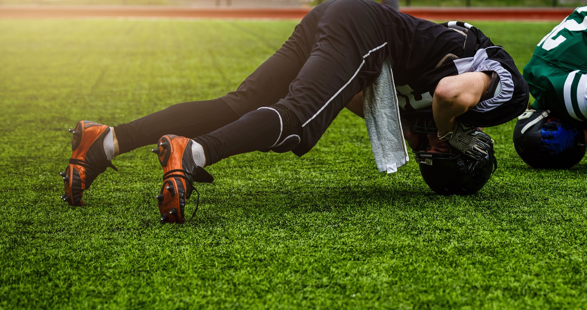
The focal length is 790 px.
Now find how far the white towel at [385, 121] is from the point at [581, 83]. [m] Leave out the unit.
0.84
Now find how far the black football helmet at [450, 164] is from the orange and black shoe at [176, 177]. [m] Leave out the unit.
0.97
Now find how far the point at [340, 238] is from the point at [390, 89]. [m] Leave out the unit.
0.57
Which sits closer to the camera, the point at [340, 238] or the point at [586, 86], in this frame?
point at [340, 238]
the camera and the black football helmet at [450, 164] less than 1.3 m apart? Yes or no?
No
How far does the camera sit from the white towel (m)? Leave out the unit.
2.65
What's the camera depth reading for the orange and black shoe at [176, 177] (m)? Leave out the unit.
2.31
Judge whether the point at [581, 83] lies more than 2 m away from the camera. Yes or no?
Yes
